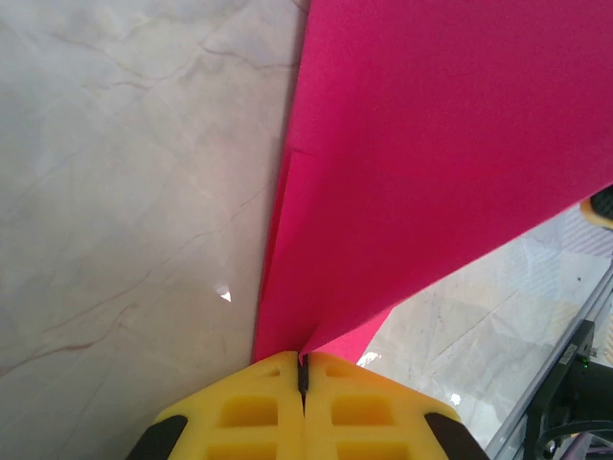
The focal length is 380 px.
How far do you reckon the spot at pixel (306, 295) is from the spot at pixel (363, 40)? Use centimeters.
~6.0 centimeters.
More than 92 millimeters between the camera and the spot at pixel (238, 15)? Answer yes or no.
No.
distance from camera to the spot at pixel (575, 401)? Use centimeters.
~32.9 centimeters.
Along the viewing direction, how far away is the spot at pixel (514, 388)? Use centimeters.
~25.3 centimeters.
